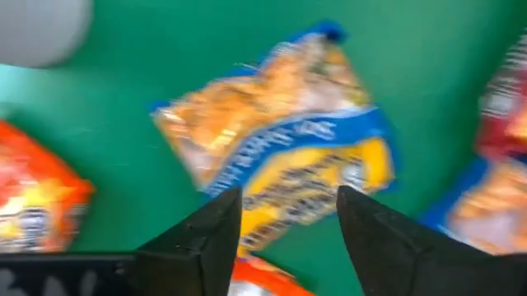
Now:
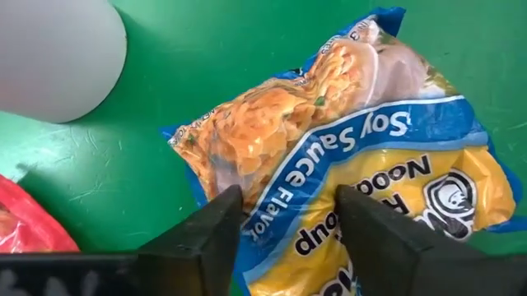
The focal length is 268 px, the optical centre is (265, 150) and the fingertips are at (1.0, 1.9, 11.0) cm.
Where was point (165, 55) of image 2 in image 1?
[129, 10]
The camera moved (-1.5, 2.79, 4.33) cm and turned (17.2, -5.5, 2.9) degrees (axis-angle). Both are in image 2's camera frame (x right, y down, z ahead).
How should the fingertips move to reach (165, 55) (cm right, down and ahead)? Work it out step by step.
In image 1: (129, 10)
Lens distortion: small
Corrected for the turn = (129, 10) rotated by (-17.2, 5.5, -2.9) degrees = (167, 110)
Shift in y = 110 - 55 = 55 px
Pixels from centre = 110 - 150 = -40 px
Depth = (focal length * move down - pixels from centre * move ahead) / shift = (268 * 2.79 - (-40) * 4.33) / 55 = (747.72 - (-173.2)) / 55 = 920.92 / 55 = 16.7 cm
Right of the camera = (x - centre x) * depth / focal length = (165 - 265) * 16.7 / 268 = -6.2 cm
Down from the camera = (y - centre y) * depth / focal length = (55 - 150) * 16.7 / 268 = -5.9 cm
Offset = (right, down, depth) - fingertips = (-6.2, -5.9, 16.7) - (1.0, 1.9, 11.0) = (-7.2, -7.8, 5.7) cm
If I closed now, would that point be between the fingertips? no
